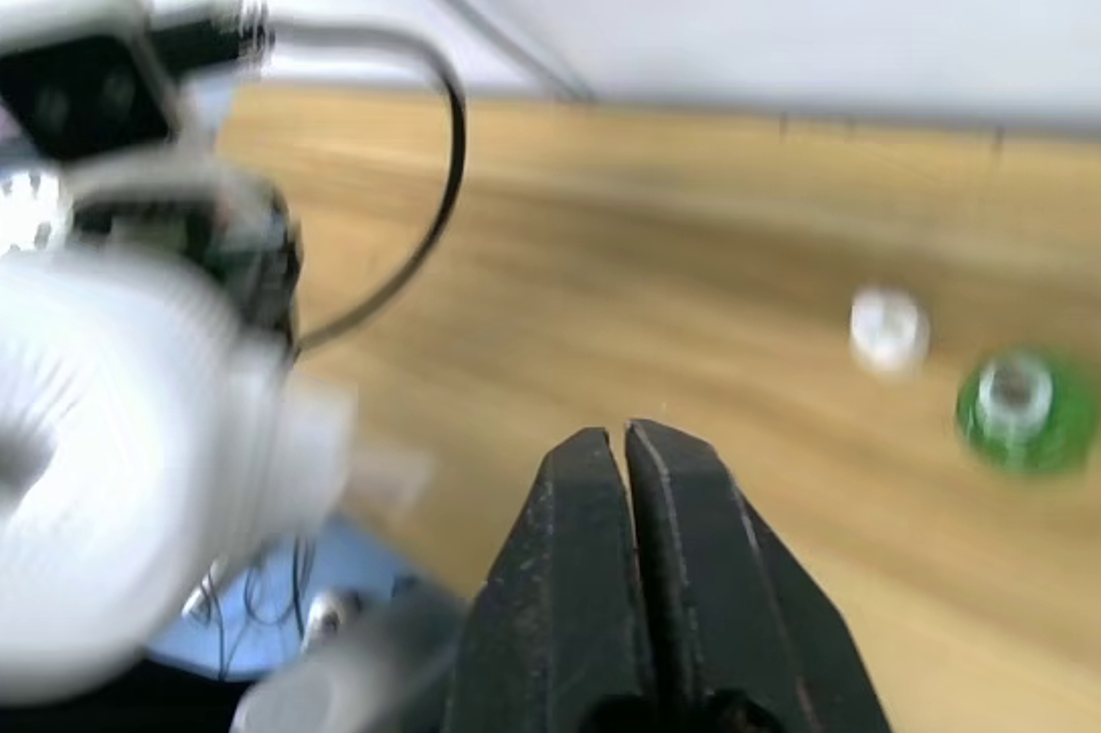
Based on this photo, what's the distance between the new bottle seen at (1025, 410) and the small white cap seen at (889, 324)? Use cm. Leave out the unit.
6
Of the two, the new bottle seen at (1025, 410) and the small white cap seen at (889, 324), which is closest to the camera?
new bottle
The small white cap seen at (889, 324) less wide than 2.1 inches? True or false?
True.
